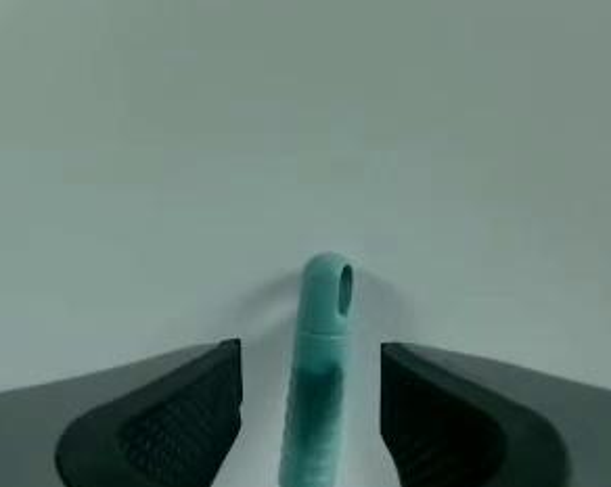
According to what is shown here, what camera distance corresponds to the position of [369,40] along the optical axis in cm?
12.7

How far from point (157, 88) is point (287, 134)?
3.26 inches

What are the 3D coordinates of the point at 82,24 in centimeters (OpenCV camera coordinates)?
(-16.0, -14.7, 15.9)

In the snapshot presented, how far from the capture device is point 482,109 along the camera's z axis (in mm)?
120

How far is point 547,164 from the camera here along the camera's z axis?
11.7cm

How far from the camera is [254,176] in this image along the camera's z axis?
5.74 inches

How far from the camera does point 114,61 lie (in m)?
0.156

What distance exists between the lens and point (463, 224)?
5.05 inches

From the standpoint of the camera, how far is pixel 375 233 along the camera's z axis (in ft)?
0.449

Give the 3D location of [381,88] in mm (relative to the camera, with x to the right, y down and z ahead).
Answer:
(35, -69, 129)

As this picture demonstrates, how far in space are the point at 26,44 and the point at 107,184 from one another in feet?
0.549

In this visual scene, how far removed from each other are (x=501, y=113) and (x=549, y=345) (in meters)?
0.108

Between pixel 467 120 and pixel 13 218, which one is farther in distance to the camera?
pixel 13 218

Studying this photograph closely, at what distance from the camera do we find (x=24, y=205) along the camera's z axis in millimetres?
175

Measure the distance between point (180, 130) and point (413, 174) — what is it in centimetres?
11.8

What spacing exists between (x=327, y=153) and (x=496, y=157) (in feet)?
0.248

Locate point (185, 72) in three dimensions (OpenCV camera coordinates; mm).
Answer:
(-66, -91, 148)

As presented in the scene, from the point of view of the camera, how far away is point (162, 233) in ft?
0.512

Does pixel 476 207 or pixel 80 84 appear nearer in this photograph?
pixel 476 207

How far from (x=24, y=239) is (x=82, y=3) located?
0.578 feet

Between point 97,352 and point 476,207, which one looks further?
point 97,352
